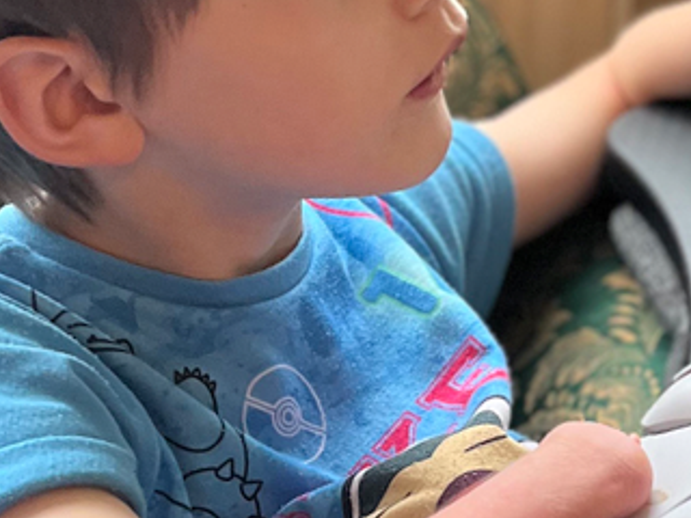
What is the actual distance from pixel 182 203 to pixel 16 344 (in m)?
0.11

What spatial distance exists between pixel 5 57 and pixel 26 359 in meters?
0.12

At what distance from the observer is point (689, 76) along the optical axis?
1019 mm

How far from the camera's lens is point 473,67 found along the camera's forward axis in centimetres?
114

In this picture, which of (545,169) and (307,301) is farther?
(545,169)

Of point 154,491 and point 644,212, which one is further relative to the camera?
point 644,212

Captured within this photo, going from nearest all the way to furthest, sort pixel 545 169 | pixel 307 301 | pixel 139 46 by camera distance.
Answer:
pixel 139 46, pixel 307 301, pixel 545 169

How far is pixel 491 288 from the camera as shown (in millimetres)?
1023

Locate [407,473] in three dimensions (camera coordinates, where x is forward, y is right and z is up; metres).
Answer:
(0.76, 0.03, -0.09)

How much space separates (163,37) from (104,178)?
90 mm

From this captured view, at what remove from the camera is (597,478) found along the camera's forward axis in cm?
64

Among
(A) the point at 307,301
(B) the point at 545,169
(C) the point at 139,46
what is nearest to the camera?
(C) the point at 139,46

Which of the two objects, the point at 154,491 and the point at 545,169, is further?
the point at 545,169

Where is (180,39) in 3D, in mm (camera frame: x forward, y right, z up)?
(710, -63, 85)

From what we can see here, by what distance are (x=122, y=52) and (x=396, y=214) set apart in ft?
0.87

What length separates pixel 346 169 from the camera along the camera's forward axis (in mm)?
755

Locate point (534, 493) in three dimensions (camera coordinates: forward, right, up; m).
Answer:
(0.64, 0.07, -0.08)

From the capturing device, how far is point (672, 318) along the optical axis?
0.88m

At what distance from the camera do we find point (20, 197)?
0.80 m

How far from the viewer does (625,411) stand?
0.90m

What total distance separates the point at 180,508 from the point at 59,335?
87 millimetres

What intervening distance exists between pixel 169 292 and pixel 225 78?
11cm

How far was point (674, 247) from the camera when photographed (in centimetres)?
90
